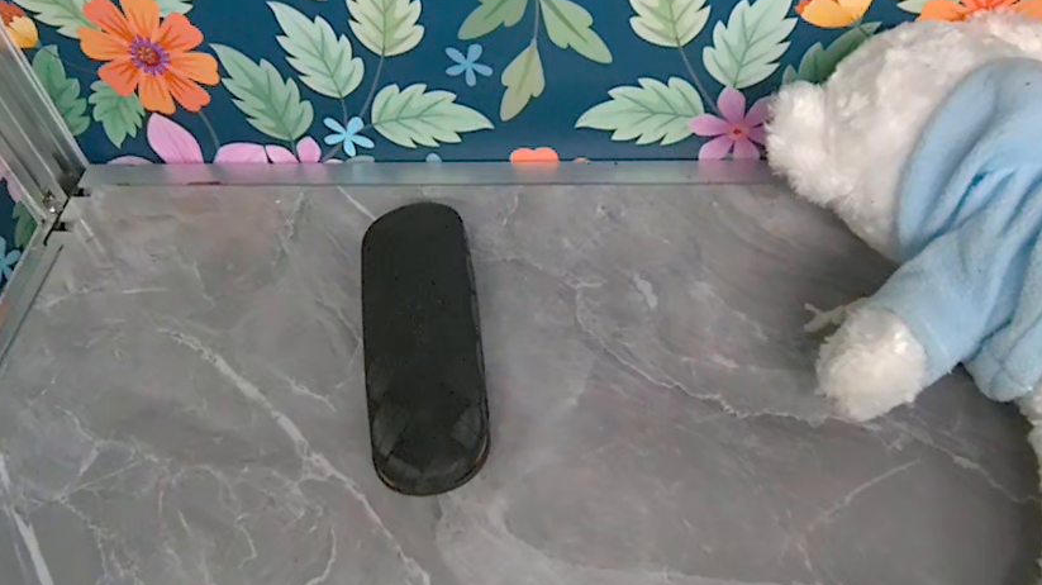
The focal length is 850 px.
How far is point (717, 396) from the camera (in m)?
0.431
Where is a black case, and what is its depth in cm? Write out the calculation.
Pixel: (422, 346)
Edges: (408, 204), (436, 494)
Span in pixels = sqrt((436 - 408)^2 + (494 - 204)^2) = 291 px
Actual span: about 15.5 cm
Distance from the camera = focal length * actual span / span in pixels = 850 * 15.5 / 291 = 45.3 cm
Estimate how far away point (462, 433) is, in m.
0.399
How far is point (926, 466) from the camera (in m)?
0.396
